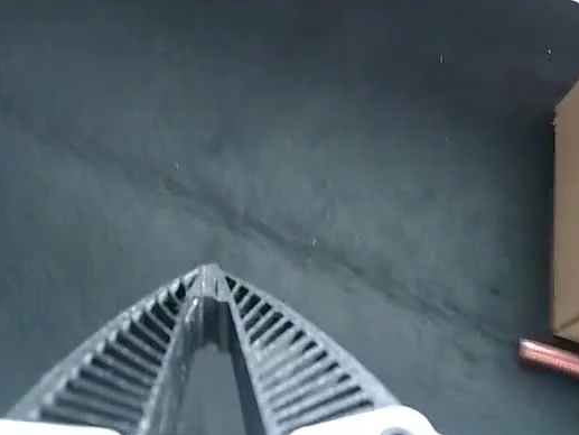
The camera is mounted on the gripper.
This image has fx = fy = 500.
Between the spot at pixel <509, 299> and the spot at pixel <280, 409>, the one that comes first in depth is the spot at pixel <280, 409>.
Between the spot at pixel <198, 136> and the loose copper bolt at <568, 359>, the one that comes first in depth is the loose copper bolt at <568, 359>.
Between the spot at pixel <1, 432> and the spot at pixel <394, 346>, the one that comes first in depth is the spot at pixel <1, 432>.
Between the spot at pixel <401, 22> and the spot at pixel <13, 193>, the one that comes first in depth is the spot at pixel <13, 193>.
